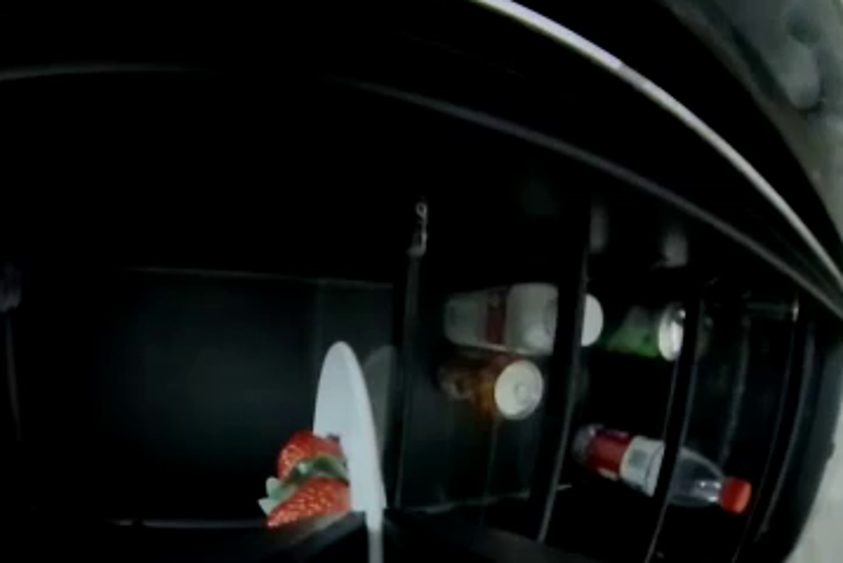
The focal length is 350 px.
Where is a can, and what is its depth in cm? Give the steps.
Location: (507, 387)
Edge pixels: (490, 415), (493, 356)
Size in the image = √((493 - 490)² + (415 - 356)²) = 59 px
Real size ≈ 5.3 cm
Depth = focal length · real size / size in the image = 350 · 5.3 / 59 = 31.4 cm
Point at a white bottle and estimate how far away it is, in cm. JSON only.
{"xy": [507, 316], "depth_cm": 27.8}
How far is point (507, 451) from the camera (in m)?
0.400
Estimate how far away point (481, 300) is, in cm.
31.7
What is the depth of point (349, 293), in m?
0.348
